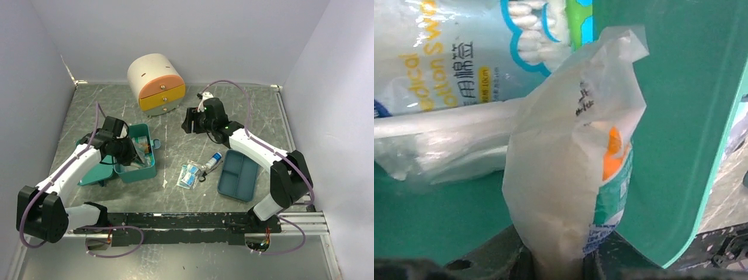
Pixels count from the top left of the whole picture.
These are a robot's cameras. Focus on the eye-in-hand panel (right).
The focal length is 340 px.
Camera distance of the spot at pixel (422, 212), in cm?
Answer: Close to 18.9 cm.
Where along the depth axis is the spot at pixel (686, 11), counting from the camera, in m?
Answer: Approximately 0.132 m.
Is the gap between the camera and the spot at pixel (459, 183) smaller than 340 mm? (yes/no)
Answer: Yes
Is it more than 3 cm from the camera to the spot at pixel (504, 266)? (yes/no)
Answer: Yes
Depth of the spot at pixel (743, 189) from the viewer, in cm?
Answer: Roughly 42.4 cm from the viewpoint.
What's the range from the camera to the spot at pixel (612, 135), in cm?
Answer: Depth: 8.4 cm.
